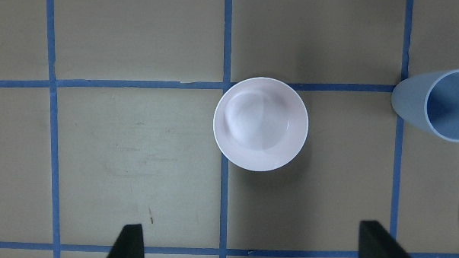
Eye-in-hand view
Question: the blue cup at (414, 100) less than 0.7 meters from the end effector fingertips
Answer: yep

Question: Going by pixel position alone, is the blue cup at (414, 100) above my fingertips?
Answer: yep

